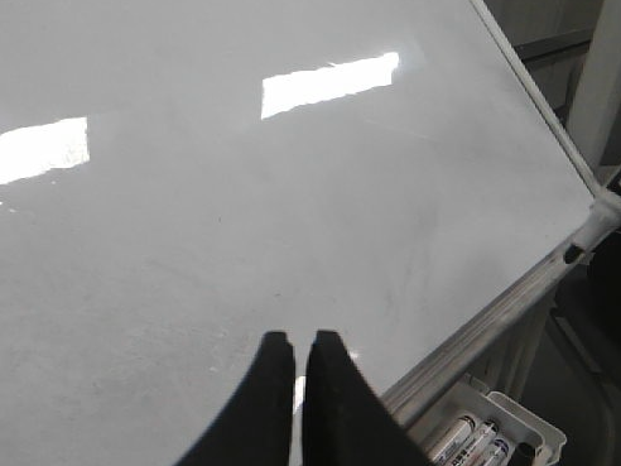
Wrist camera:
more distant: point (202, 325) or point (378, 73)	point (378, 73)
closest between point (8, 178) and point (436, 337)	point (8, 178)
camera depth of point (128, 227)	27 centimeters
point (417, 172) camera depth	42 centimeters
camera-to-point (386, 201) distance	39 centimeters
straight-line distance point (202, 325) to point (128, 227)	5 centimeters
